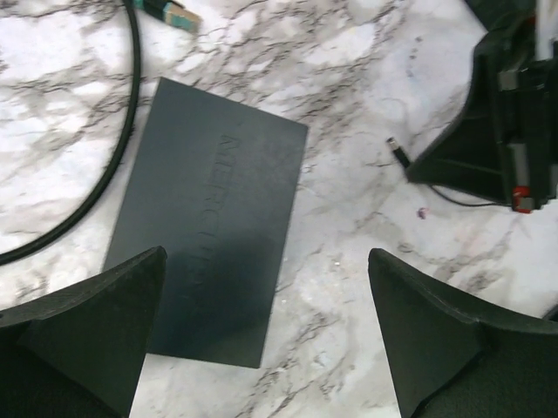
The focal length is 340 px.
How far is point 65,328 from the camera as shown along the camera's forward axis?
0.080 metres

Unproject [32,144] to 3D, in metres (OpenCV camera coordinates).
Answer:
(-0.150, -0.042, 0.203)

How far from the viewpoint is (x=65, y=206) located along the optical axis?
0.204 meters

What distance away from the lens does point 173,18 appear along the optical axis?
0.228 m

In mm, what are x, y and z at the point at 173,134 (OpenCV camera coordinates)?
(-65, -47, 203)

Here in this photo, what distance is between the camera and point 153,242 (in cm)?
19.3

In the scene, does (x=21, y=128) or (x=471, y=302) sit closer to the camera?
(x=471, y=302)

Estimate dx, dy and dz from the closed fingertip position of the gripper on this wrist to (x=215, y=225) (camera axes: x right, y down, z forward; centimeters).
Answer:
(-3.3, -1.2, 5.6)

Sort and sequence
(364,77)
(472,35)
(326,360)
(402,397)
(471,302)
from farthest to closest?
(472,35) > (364,77) > (326,360) > (402,397) > (471,302)

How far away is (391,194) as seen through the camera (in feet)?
0.898

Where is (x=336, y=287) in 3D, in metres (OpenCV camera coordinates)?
(0.040, 0.055, 0.251)

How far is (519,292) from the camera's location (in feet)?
0.990

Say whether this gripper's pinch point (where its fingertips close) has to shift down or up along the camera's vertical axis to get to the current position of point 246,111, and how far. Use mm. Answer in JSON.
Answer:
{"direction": "up", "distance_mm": 84}

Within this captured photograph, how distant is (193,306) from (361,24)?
257mm

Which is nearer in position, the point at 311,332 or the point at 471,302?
the point at 471,302

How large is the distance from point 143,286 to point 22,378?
0.058 m

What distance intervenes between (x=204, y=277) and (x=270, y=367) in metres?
0.083

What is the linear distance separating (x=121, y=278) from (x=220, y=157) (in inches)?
4.61

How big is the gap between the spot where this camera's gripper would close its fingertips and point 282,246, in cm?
6.7

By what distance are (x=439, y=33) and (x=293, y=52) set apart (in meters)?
0.149

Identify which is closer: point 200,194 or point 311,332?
point 200,194

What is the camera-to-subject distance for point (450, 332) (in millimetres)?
78

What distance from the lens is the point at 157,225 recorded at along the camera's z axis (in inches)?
7.66

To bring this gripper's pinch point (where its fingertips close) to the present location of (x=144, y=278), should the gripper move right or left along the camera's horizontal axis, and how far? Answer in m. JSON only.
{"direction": "left", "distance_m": 0.044}

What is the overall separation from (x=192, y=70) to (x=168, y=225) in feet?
0.374

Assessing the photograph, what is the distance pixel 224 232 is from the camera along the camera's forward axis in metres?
0.206

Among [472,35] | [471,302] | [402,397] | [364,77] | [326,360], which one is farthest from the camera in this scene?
[472,35]
